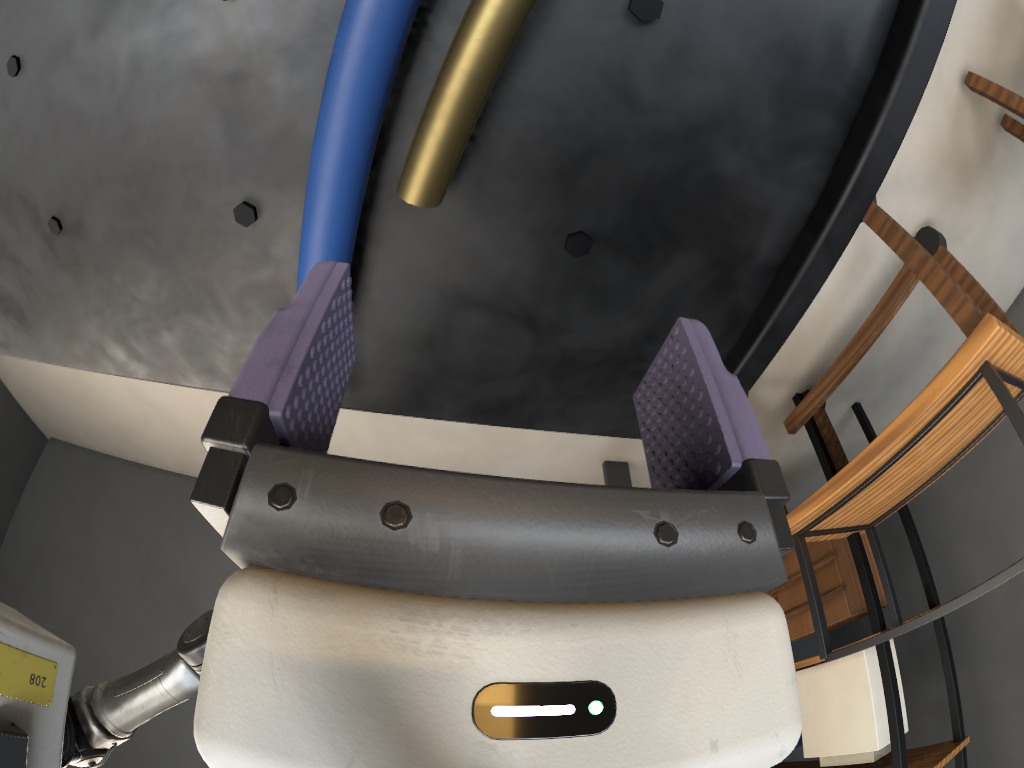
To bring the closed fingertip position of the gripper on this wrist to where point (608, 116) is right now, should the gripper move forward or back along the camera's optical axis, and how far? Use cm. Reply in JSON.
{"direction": "forward", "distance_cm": 4.6}

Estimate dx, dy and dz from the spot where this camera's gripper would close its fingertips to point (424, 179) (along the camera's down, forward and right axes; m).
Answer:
(-0.077, 0.049, -0.038)

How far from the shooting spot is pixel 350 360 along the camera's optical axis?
0.128 meters

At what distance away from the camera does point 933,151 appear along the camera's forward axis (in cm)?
77.5

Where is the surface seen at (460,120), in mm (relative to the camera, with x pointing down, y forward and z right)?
(-110, 160, -21)

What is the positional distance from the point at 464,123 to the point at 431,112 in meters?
0.015

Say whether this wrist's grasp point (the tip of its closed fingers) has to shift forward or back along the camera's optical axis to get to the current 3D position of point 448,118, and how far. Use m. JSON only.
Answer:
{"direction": "forward", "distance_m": 0.028}

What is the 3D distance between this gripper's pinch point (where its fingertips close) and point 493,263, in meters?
0.123

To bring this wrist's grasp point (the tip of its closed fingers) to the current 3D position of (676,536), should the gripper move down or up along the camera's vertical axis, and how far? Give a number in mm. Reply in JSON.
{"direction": "down", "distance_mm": 40}

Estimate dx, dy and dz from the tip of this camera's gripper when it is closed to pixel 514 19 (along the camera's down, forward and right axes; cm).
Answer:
(-12.6, -0.2, 0.2)

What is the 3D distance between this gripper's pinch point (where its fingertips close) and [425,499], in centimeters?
7.5

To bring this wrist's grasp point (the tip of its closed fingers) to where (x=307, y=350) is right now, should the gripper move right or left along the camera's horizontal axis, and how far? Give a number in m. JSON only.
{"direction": "left", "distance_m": 0.043}

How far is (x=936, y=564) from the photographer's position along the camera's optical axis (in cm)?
144.0

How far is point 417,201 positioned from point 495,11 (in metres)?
0.093

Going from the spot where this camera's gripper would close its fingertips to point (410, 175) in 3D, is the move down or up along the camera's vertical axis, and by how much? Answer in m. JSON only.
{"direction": "up", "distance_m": 0.079}

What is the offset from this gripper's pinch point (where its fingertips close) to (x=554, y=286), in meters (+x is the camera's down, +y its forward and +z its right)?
(-0.043, 0.122, 0.025)

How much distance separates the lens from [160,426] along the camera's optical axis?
73.42 inches

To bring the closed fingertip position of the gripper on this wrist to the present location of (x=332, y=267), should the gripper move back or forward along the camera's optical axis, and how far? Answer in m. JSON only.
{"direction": "back", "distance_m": 0.025}

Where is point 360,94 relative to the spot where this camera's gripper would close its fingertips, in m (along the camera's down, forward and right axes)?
(-0.102, 0.013, -0.060)

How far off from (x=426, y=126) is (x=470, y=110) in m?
0.020
